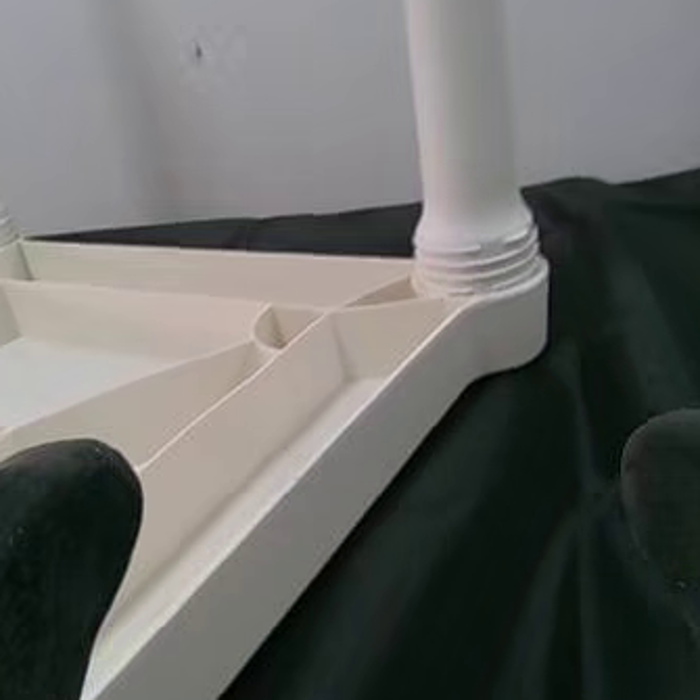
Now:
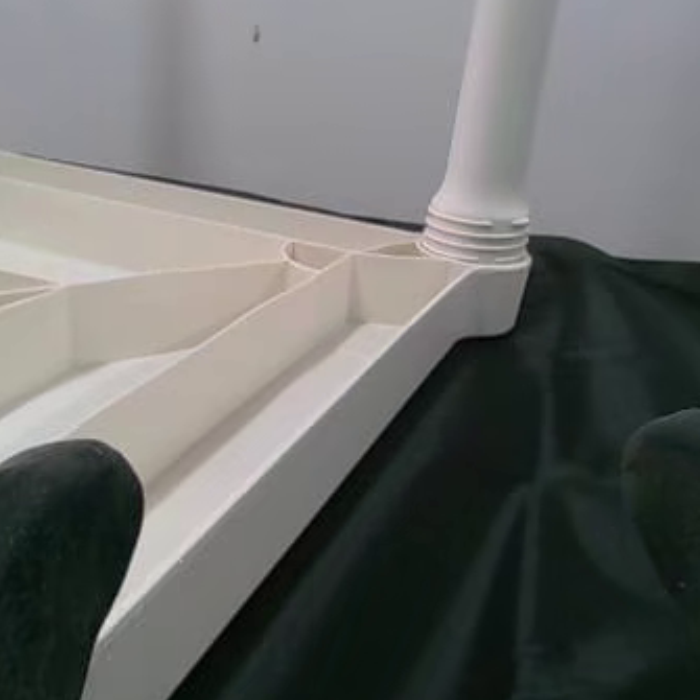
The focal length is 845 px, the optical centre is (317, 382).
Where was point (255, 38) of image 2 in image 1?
[199, 55]
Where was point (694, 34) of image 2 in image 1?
out of view
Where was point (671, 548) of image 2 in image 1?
on the gripper
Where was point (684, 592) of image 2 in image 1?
on the gripper
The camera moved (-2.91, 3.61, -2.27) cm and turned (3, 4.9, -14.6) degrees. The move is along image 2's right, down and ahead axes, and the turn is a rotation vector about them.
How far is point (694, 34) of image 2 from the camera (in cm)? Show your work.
Same point in image 1: out of view, so can't triangulate
Depth by eye ≈ 51.9 cm
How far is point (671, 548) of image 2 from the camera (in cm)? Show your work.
Same point in image 1: it moves with the camera, so can't triangulate
Depth by eye ≈ 9.2 cm
